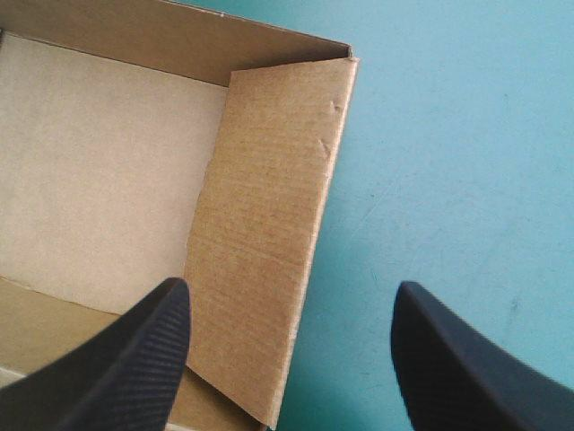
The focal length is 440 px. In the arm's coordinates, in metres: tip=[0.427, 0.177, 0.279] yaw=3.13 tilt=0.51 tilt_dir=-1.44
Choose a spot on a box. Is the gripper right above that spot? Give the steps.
Box: at (170, 130)
Spot straight below the gripper: (301, 290)
Offset right in the picture ≈ -0.099 m
Offset up in the picture ≈ 0.102 m
Picture right, in the arm's axes = (cos(yaw), sin(yaw)) = (cos(3.13), sin(3.13)) = (-1.000, 0.012)
Picture up, in the arm's axes = (-sin(yaw), cos(yaw)) = (-0.012, -1.000)
Move = offset right * picture right + offset up * picture up = -0.099 * (-1.000, 0.012) + 0.102 * (-0.012, -1.000) = (0.098, -0.103) m
New position = tip + move = (0.427, 0.177) + (0.098, -0.103) = (0.525, 0.074) m
Length of the move = sqrt(0.098^2 + (-0.103)^2) = 0.142 m
Lined up (within 0.02 m)? 0.142 >= 0.02, so no
